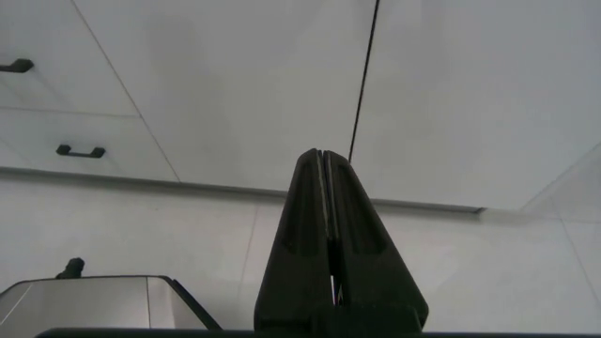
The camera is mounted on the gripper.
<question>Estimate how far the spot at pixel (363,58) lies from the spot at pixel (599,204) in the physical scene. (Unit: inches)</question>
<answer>33.8 inches</answer>
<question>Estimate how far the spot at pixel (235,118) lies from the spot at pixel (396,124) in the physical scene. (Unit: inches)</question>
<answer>11.5 inches</answer>
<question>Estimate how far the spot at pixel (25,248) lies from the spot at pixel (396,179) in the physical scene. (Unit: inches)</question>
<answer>36.2 inches</answer>
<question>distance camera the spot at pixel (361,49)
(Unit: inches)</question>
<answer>16.7 inches</answer>
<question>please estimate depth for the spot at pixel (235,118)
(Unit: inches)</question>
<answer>22.3 inches</answer>
